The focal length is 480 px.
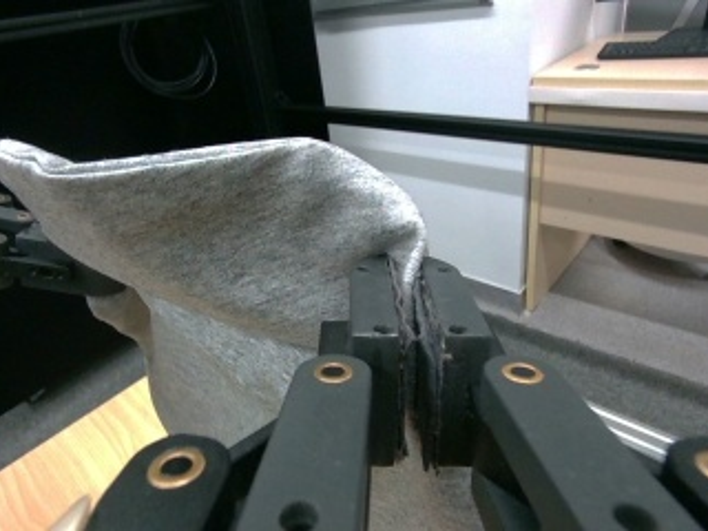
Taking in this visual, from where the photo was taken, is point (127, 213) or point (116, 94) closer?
point (127, 213)

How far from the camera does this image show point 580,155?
3.987ft

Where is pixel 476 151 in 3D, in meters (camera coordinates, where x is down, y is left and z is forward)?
(-0.326, -0.352, 1.370)

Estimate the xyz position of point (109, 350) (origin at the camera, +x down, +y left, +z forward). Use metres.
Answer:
(0.288, 0.825, 1.629)

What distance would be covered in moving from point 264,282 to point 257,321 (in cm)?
1.5

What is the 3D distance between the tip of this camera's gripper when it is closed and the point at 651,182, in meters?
1.255

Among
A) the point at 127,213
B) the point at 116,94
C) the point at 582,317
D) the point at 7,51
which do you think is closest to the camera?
the point at 127,213

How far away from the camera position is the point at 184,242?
109 millimetres

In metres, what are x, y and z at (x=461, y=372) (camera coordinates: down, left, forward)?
(0.017, -0.017, 0.076)

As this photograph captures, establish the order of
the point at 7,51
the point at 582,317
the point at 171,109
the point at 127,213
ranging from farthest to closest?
the point at 582,317 → the point at 171,109 → the point at 7,51 → the point at 127,213

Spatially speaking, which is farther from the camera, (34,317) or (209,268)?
(34,317)

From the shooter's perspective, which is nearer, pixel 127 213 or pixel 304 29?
pixel 127 213

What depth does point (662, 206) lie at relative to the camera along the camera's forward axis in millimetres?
1141

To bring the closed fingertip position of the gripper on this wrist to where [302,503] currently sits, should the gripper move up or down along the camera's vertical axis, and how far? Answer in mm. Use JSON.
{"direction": "down", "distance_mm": 17}

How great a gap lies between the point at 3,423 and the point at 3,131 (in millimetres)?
896

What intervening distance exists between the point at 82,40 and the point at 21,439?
3.681 ft

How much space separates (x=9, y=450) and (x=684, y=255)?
214.3 cm

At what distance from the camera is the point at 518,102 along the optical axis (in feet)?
4.033

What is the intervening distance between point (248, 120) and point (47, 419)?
1.092 meters

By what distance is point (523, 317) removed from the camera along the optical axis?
1.517m

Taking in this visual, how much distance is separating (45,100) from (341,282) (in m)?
1.347

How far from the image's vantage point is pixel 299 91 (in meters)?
1.363

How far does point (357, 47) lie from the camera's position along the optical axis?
1.478 m

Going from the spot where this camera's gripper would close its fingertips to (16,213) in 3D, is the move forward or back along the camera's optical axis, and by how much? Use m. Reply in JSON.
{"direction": "forward", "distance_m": 0.101}

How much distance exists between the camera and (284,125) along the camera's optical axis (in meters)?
1.444

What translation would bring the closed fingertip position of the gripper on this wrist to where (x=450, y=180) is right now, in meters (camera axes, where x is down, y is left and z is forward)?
(-0.269, -0.288, 1.368)

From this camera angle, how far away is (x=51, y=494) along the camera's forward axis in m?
0.495
